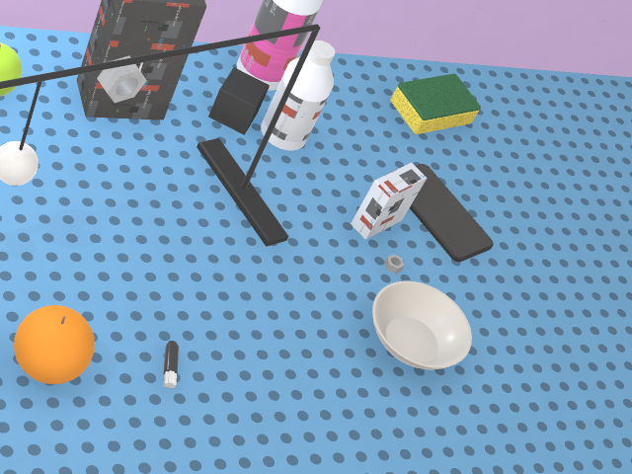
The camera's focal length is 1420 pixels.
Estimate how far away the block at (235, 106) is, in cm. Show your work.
Actual span ≈ 6.7 cm
Opposite edges: (226, 125), (250, 76)
Span in pixels = √((250 − 226)² + (125 − 76)²) = 55 px
Distance = focal length × actual span ÷ span in pixels = 1420 × 6.7 ÷ 55 = 173.0 cm
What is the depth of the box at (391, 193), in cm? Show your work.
Actual span ≈ 10.3 cm
Opposite edges: (365, 238), (410, 163)
Span in pixels = √((410 − 365)² + (238 − 163)²) = 87 px
Distance = focal length × actual span ÷ span in pixels = 1420 × 10.3 ÷ 87 = 168.1 cm
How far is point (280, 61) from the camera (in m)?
1.76
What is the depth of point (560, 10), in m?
2.44
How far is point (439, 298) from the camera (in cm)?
162.3
